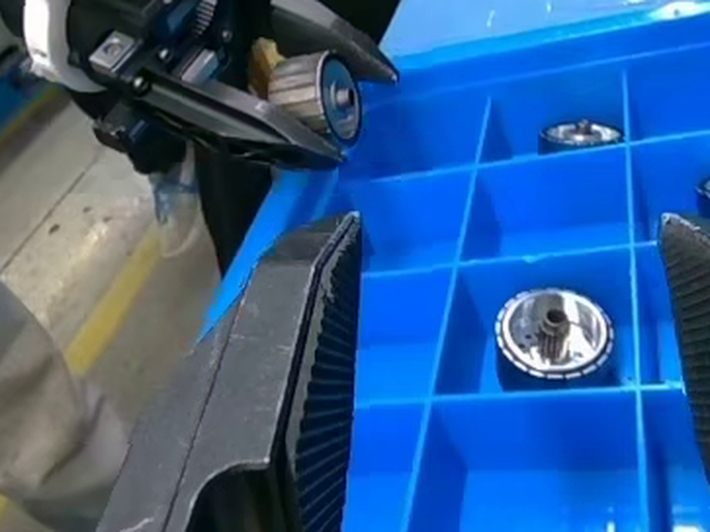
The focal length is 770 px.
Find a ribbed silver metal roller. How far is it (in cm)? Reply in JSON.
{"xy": [311, 85], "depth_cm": 25.3}
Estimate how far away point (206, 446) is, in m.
0.063
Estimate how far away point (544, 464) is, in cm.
20.2
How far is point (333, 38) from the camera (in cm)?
28.7
